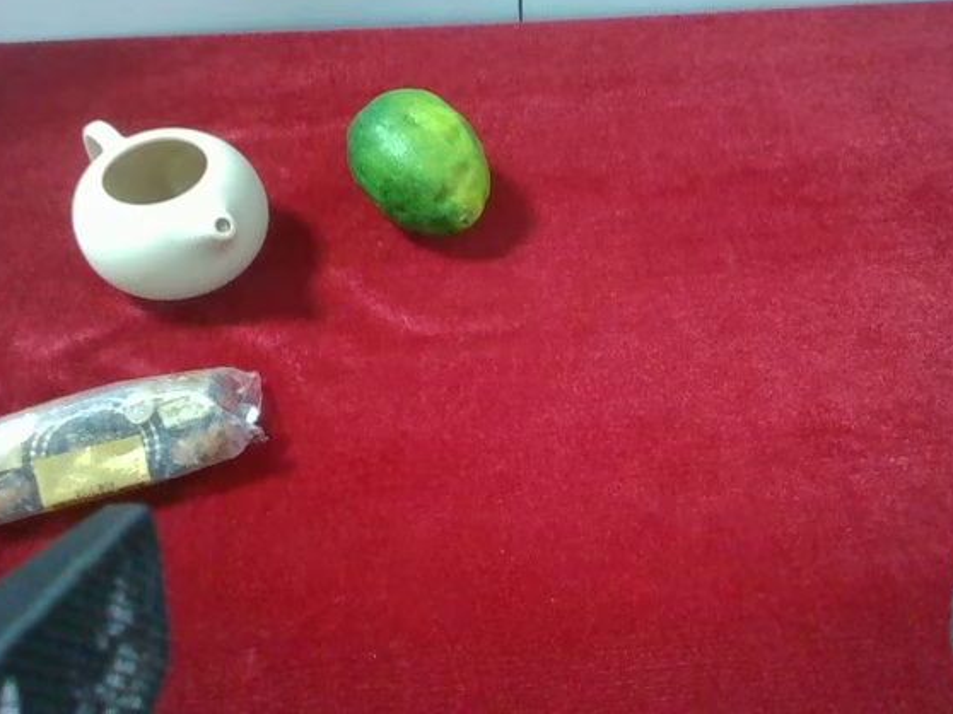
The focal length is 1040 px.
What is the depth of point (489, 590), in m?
0.410
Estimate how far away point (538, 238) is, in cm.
53.8
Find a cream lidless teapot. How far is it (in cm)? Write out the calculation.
Pixel: (164, 212)
Opposite edges: (162, 299), (178, 129)
Size in pixels = sqrt((178 - 162)**2 + (299 - 129)**2) = 171 px
Actual size ~ 8.2 cm
Distance from the camera = focal length * actual size / size in pixels = 1040 * 8.2 / 171 = 49.9 cm
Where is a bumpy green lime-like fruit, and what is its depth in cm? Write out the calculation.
Pixel: (419, 161)
Opposite edges: (369, 104), (475, 223)
Size in pixels = sqrt((475 - 369)**2 + (223 - 104)**2) = 159 px
Actual size ~ 7.8 cm
Distance from the camera = focal length * actual size / size in pixels = 1040 * 7.8 / 159 = 51.0 cm
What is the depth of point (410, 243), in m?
0.537
